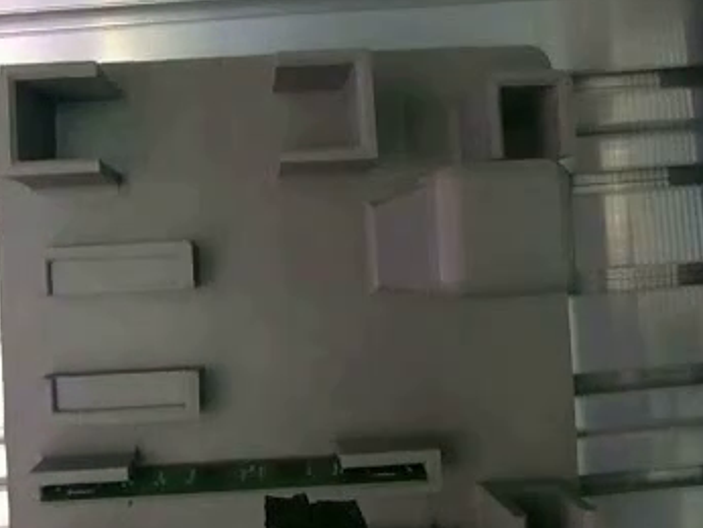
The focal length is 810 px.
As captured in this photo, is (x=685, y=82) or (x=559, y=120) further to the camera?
(x=685, y=82)

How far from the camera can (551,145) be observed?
290 millimetres

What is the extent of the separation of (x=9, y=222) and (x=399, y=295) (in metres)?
0.151

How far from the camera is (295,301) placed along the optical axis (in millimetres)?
307

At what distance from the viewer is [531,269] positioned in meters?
0.176

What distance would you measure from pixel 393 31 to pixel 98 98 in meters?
0.118

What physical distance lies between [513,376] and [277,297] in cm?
9.6

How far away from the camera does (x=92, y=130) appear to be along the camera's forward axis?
297 millimetres

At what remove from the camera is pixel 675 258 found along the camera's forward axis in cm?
33.5

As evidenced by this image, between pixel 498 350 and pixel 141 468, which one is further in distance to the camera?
pixel 498 350

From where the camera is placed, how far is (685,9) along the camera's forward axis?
335 millimetres

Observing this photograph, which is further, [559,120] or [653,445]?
[653,445]

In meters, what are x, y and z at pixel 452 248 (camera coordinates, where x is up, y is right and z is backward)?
(0.003, 0.021, -0.175)

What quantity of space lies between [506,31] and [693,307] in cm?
13.2

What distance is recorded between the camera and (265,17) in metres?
0.313

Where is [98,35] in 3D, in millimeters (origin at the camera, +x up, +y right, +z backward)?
(90, -99, -304)

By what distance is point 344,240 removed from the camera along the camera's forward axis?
30.9 centimetres
